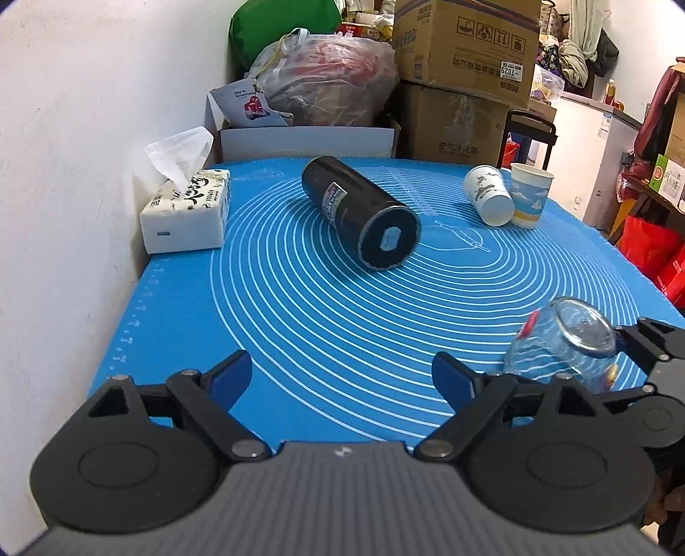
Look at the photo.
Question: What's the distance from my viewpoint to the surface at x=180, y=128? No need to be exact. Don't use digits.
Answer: forty-one centimetres

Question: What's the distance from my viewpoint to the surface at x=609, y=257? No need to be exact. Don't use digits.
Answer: thirty-seven centimetres

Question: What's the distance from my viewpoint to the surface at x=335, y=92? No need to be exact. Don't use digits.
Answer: sixty centimetres

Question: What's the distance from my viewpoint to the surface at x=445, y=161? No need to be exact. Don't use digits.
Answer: seventy-two centimetres

